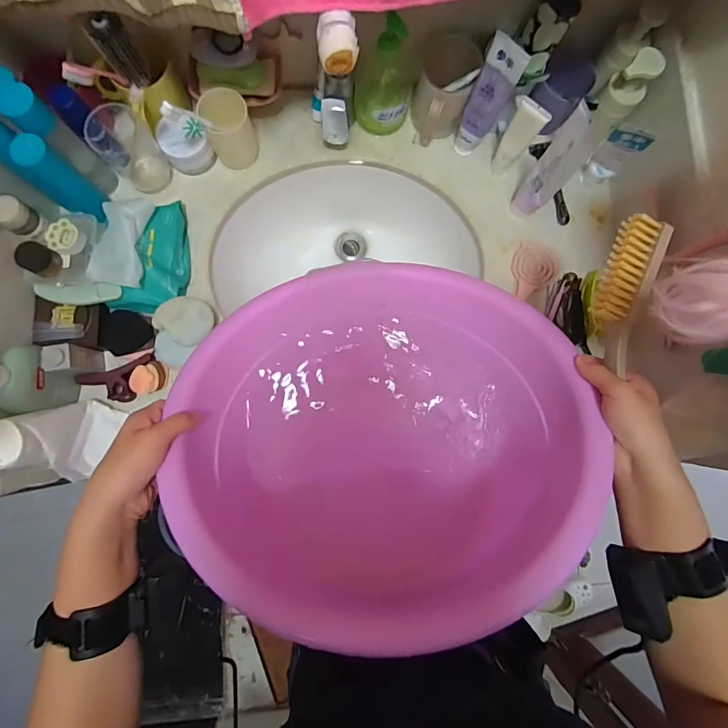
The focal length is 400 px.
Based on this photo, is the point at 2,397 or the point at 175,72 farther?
the point at 175,72

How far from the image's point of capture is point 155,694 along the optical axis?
1.23 meters

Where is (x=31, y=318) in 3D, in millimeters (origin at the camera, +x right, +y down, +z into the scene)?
(-450, -61, 541)

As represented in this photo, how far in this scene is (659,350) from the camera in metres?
0.56

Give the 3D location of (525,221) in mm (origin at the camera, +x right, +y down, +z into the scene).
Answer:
(264, -233, 654)

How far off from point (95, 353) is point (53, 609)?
35.9 cm

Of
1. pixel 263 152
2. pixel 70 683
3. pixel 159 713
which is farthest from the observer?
pixel 159 713

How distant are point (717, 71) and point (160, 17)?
63.4cm

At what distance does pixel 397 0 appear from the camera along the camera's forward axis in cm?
39.6

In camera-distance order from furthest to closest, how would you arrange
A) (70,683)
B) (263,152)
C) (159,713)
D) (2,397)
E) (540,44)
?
(159,713) > (263,152) > (540,44) > (2,397) > (70,683)

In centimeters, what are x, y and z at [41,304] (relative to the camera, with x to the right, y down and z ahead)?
(-44.8, -8.2, 55.6)

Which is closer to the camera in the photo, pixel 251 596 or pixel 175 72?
pixel 251 596

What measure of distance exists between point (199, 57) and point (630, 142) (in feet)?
1.95

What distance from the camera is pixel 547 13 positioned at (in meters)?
0.51

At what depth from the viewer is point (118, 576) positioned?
32.4 centimetres

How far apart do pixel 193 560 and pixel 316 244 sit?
24.28 inches

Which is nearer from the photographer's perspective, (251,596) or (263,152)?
(251,596)

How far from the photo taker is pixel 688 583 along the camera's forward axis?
1.029 feet

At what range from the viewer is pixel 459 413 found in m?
0.52

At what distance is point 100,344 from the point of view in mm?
558

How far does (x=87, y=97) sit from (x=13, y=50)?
0.280 ft

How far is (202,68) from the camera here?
0.56m

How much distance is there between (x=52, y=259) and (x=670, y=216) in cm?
82.9
